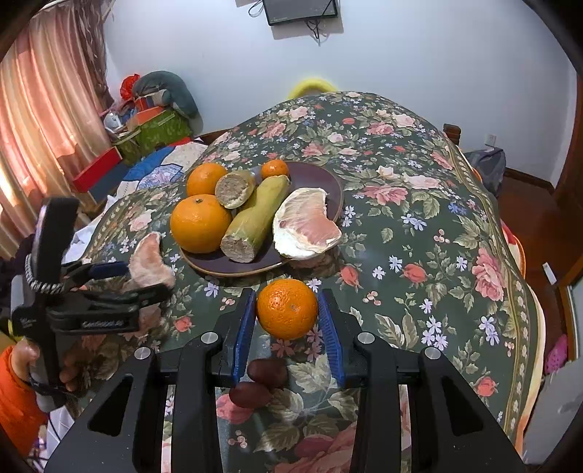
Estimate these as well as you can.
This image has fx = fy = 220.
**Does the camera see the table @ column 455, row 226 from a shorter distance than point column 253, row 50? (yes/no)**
Yes

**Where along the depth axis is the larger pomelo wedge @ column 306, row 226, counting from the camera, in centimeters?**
18.1 centimeters

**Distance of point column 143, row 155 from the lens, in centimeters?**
131.3 centimeters

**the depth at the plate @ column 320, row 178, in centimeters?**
26.2 centimeters

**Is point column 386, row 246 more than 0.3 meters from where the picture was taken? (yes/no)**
No

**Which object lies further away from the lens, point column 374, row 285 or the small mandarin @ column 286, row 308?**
Point column 374, row 285

